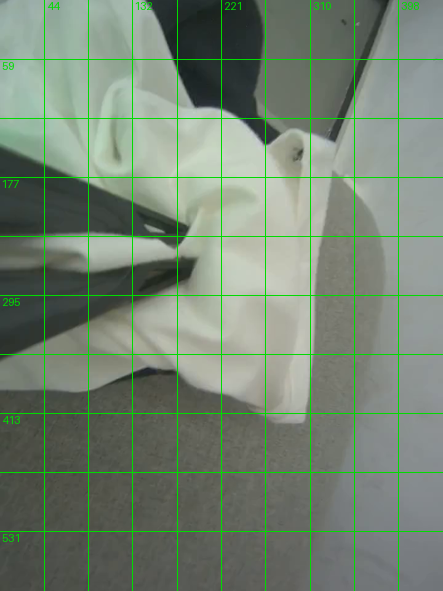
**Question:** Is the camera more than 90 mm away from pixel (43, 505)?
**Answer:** yes

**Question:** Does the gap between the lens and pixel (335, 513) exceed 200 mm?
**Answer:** yes

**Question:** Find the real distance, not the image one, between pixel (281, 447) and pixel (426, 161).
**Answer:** 489 mm

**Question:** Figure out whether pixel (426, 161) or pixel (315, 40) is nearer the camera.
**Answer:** pixel (426, 161)

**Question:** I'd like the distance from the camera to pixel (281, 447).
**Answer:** 242 mm

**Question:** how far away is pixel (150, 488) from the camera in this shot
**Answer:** 192 mm

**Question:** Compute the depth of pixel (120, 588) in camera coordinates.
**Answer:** 181 mm

